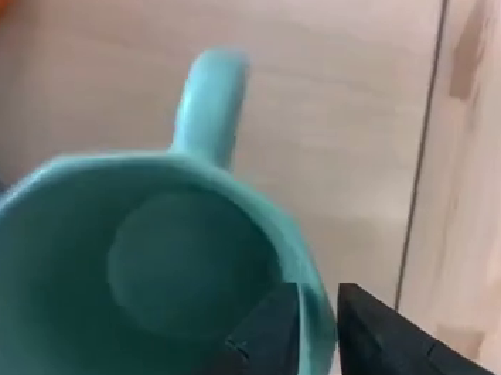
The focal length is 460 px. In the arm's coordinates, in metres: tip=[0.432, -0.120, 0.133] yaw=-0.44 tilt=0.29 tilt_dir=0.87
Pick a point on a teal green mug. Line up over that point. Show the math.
Teal green mug: pixel (154, 227)
Spot straight below the gripper: (289, 253)
Error right in the image ≈ -0.051 m
Error up in the image ≈ 0.015 m
Image right, in the arm's axes = (cos(yaw), sin(yaw)) = (cos(-0.44), sin(-0.44)) = (0.905, -0.426)
Image up, in the arm's axes = (-sin(yaw), cos(yaw)) = (0.426, 0.905)
Move = error right × image right + error up × image up = -0.051 × (0.905, -0.426) + 0.015 × (0.426, 0.905) = (-0.040, 0.035) m
New position = tip + move = (0.432, -0.120) + (-0.040, 0.035) = (0.392, -0.085) m
Length of the move = √((-0.040)² + 0.035²) = 0.053 m
Lined up before the move (within 0.02 m)? 0.053 ≥ 0.02, so no
